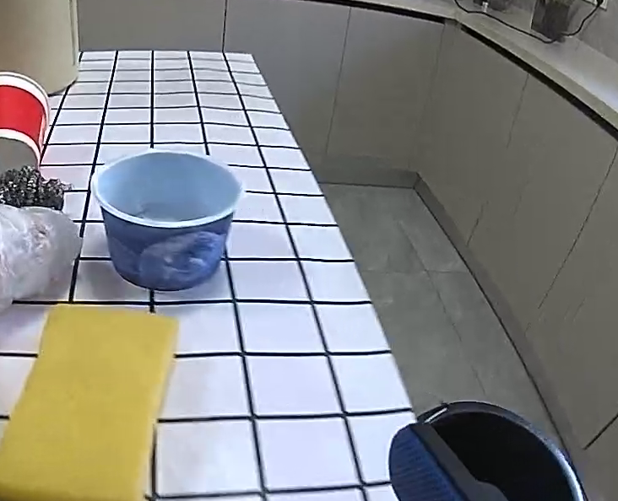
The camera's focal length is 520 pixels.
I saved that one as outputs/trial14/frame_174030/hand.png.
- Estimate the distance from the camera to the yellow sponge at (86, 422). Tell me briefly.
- About 18.4 centimetres from the camera.
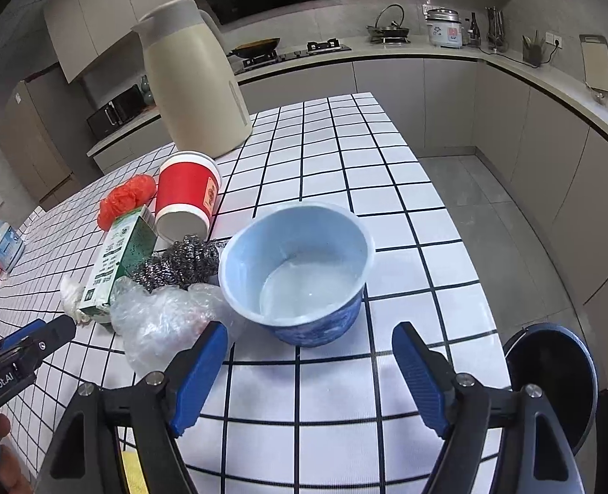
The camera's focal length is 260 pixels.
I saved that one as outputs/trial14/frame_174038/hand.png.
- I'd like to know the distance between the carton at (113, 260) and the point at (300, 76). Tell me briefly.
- Just about 148.8 centimetres.
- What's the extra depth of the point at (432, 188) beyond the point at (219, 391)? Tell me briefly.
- Roughly 7.8 centimetres farther from the camera.
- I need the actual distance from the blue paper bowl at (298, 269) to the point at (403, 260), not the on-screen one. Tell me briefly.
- About 7.8 centimetres.
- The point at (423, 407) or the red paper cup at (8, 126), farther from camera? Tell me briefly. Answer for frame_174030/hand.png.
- I'd go with the point at (423, 407).
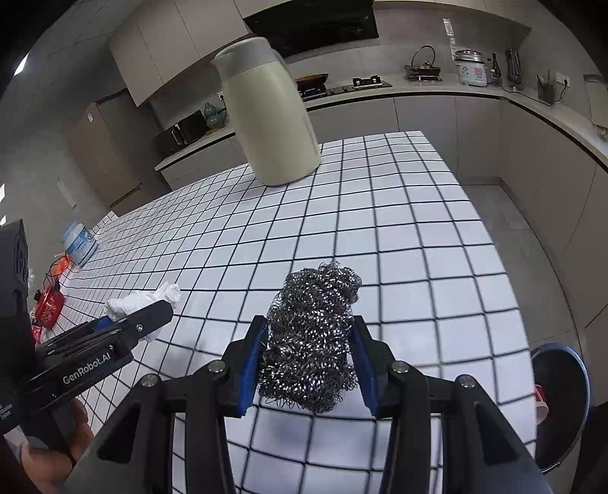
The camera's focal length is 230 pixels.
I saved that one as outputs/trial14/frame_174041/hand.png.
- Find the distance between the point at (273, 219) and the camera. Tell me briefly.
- The point at (273, 219) sits about 32.4 centimetres away.
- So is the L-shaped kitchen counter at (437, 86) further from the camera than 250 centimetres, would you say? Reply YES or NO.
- NO
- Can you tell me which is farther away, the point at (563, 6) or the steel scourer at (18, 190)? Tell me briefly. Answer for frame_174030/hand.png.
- The point at (563, 6) is further.
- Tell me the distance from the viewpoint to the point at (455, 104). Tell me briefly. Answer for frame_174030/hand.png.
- Close to 188.4 centimetres.
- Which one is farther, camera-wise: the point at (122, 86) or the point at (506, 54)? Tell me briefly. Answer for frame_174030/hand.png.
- My answer is the point at (506, 54).
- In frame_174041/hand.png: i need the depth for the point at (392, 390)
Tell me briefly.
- I'd say 6.5 centimetres.
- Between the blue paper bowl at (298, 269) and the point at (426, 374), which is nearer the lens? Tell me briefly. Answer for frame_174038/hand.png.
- It looks like the point at (426, 374) is nearer.
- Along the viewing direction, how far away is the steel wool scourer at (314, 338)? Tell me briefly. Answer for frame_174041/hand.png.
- 9.5 centimetres or so.
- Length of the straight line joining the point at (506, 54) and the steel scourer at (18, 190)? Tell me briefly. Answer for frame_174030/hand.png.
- Roughly 170.1 centimetres.
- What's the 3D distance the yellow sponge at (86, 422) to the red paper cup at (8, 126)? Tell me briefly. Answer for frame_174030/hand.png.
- The distance is about 23.4 centimetres.
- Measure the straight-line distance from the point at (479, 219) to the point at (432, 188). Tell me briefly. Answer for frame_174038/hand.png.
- ~136.5 centimetres
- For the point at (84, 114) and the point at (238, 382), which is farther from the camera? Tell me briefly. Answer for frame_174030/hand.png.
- It would be the point at (84, 114).
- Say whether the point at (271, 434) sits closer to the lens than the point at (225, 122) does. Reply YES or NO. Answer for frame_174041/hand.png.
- YES
